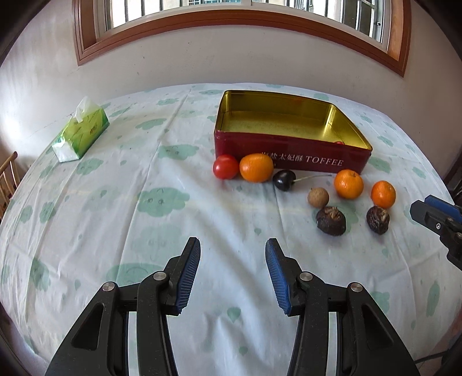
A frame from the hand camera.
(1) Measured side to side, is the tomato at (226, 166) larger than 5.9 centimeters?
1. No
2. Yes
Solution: 1
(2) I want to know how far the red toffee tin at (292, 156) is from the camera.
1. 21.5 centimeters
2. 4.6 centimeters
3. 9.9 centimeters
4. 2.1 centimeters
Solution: 1
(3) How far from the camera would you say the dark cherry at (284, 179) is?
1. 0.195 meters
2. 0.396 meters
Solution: 1
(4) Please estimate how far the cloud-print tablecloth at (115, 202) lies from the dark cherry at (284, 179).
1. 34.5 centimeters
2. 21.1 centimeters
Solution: 2
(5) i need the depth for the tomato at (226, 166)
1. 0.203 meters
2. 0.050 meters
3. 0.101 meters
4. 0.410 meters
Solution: 1
